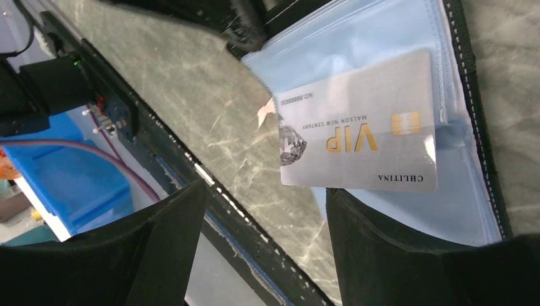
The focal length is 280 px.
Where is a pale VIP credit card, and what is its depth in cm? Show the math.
Location: (356, 122)
Opposite edges: (352, 71), (361, 188)
Size in the image = √((361 − 352)² + (188 − 71)²) = 117 px
Physical size ≈ 5.1 cm
Distance = focal length × physical size / size in the image = 280 × 5.1 / 117 = 12.2 cm
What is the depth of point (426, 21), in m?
0.101
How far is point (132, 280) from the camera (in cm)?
7.3
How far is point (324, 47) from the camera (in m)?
0.125
